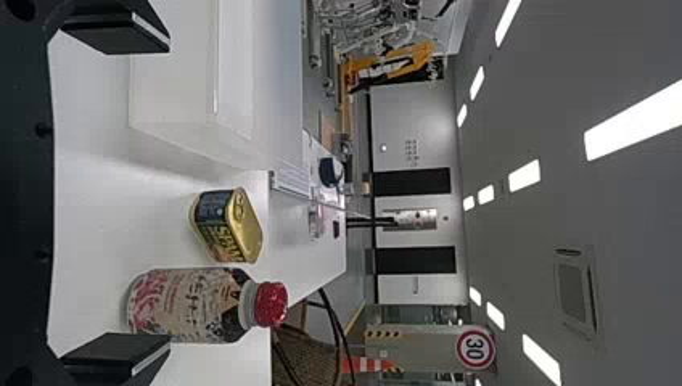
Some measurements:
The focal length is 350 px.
Input: how long is the bottle near (200, 306)
a) 13.4 centimetres
b) 23.0 centimetres
Output: a)
Input: Do you know how wide the bottle near (200, 306) is?
a) 5.9 centimetres
b) 3.3 centimetres
Output: a)
Input: What distance separates the bottle near (200, 306) from the camera?
a) 47.5 centimetres
b) 80.0 centimetres
c) 28.2 centimetres
d) 134.6 centimetres
Output: c)
